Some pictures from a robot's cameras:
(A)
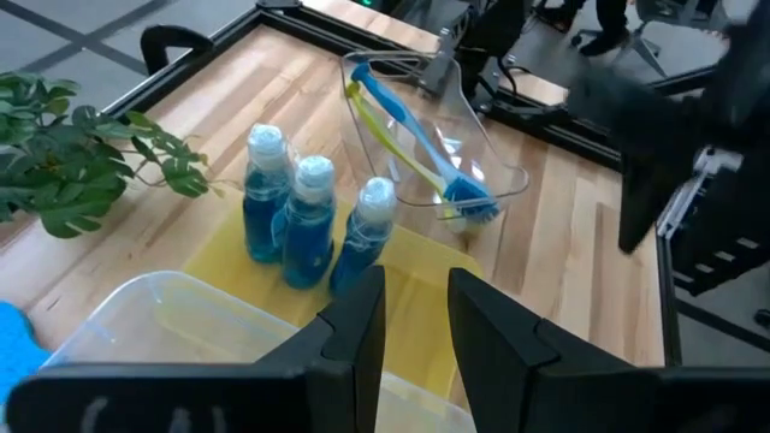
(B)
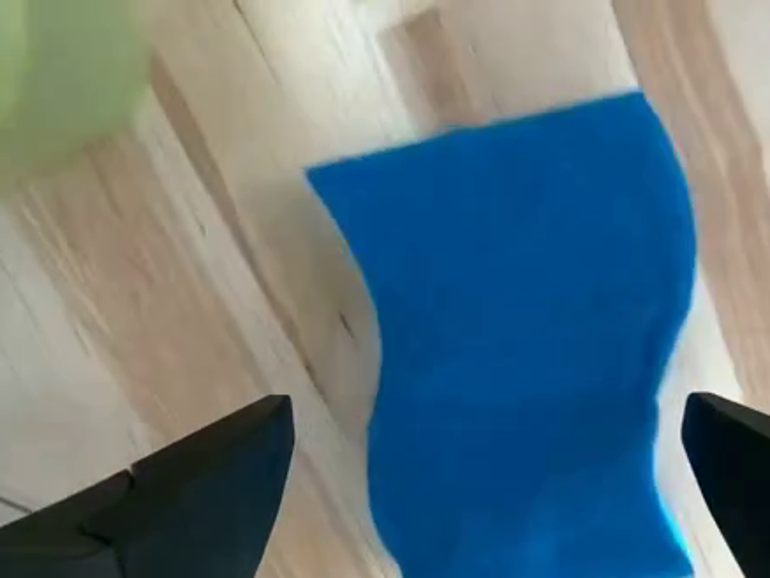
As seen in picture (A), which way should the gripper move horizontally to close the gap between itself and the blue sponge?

Left

